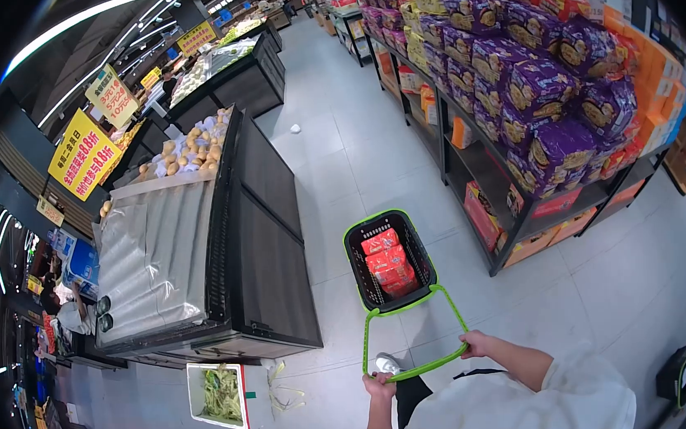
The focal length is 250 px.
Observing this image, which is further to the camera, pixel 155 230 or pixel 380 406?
pixel 155 230

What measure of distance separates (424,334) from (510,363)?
1111 mm

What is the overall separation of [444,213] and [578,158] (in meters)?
1.37

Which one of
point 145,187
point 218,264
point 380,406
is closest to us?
point 380,406

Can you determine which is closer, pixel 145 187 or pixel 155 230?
pixel 155 230

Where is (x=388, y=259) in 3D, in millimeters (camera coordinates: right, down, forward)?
(246, 243, 1350)

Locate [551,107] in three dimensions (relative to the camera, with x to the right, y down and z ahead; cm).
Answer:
(59.0, -33.6, 49.7)

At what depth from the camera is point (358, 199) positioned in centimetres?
215.5

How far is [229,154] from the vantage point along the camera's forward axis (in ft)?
4.66

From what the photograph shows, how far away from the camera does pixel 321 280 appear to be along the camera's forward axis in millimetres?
1776

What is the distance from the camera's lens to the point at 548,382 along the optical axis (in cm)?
22.4

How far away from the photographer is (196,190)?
1.22 metres

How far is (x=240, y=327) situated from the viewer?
906 mm

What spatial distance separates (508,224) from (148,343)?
2072 millimetres

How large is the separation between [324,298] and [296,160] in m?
1.84

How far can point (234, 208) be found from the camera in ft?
4.07

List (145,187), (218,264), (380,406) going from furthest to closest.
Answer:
1. (145,187)
2. (218,264)
3. (380,406)

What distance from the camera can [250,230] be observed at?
4.231ft

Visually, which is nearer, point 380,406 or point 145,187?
point 380,406

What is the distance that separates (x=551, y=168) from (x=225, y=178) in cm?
142.6

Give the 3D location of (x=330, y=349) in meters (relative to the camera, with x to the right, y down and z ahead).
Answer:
(-0.089, 0.899, 1.523)

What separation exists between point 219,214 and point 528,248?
1.58 m

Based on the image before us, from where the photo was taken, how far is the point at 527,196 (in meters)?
0.71
